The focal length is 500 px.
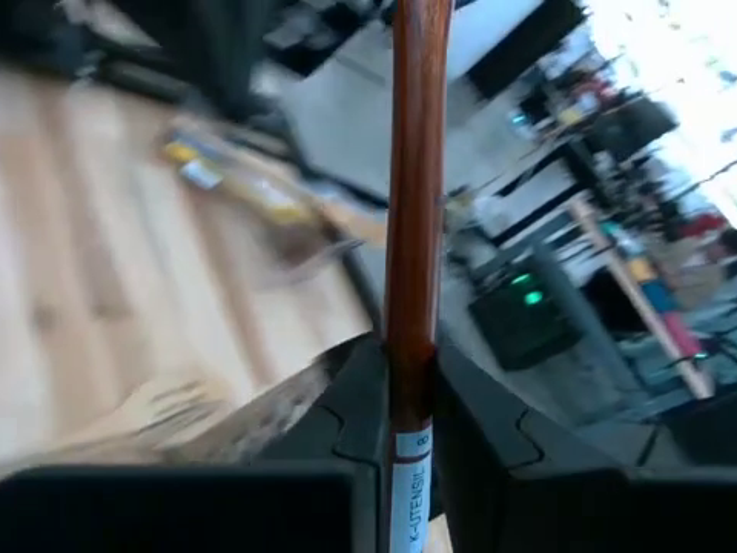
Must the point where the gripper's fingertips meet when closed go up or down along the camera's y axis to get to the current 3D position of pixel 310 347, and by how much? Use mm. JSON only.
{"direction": "down", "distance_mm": 62}

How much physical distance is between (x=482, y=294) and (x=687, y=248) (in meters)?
1.503

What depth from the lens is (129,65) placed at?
57.8cm

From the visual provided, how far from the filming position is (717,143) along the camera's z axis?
380.6 centimetres

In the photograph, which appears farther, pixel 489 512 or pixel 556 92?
pixel 556 92

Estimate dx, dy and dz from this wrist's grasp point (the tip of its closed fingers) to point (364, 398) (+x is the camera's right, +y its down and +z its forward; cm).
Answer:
(-1.0, 0.0, -3.3)

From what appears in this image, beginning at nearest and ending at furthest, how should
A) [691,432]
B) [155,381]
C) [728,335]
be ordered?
[155,381], [728,335], [691,432]

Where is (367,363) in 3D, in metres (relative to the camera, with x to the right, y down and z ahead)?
(0.000, 0.016, 0.091)

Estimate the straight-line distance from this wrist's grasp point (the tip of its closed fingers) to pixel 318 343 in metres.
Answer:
0.480

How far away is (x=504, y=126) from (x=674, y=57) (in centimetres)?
141.2

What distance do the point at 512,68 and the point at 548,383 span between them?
3045 mm

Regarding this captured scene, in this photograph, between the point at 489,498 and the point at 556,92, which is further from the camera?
the point at 556,92

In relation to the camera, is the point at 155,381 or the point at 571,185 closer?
the point at 155,381

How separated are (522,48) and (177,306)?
5.050 metres

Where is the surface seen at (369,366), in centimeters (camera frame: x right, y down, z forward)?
(0.0, 1.6, 9.0)

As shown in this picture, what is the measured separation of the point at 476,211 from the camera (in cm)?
405.5

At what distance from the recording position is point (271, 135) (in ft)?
2.416

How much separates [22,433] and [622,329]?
3397 mm

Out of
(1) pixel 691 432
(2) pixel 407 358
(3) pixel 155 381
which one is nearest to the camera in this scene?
(2) pixel 407 358

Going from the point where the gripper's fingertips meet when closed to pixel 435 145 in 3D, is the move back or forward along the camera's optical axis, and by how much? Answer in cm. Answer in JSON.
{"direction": "back", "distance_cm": 1.8}

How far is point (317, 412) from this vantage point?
72 millimetres

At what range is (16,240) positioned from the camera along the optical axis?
0.383 metres

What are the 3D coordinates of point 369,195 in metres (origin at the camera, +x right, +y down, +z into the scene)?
(0.001, -0.100, 0.621)

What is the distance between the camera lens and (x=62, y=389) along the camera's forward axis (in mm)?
349

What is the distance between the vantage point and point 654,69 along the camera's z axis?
160.99 inches

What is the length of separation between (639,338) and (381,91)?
2859 millimetres

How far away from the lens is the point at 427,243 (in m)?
0.094
